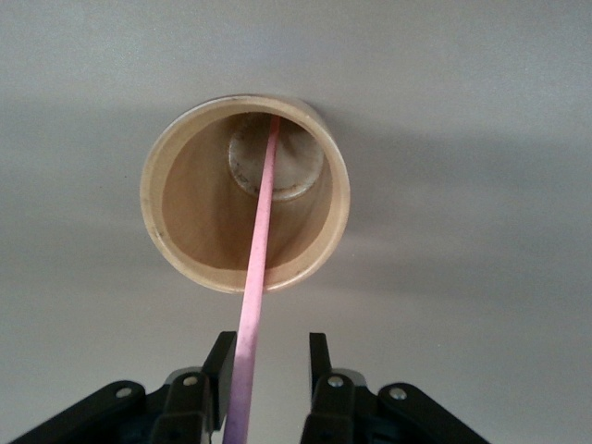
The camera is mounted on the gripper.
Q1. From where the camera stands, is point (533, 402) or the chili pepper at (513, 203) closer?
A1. I can't find the chili pepper in this picture.

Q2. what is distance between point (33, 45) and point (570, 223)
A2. 40 cm or so.

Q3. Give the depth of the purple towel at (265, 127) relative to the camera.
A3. I can't find the purple towel in this picture.

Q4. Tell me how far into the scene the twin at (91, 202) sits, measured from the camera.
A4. I can't find the twin in this picture.

